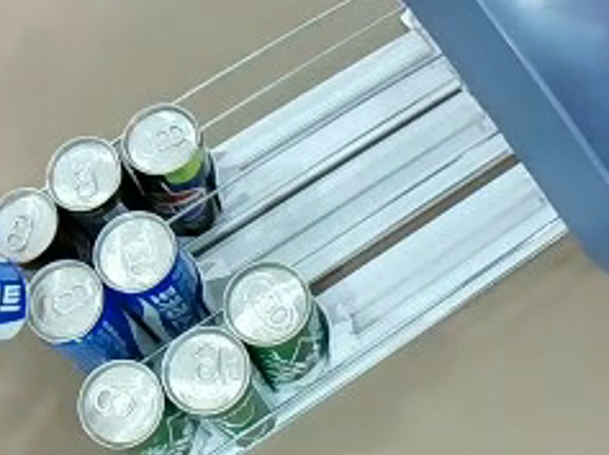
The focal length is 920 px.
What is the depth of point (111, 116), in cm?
73.8
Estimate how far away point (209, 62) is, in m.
0.75
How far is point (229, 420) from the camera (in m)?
0.54
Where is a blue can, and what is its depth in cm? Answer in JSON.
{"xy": [142, 266], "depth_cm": 54.1}
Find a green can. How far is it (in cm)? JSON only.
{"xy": [127, 410], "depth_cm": 51.0}
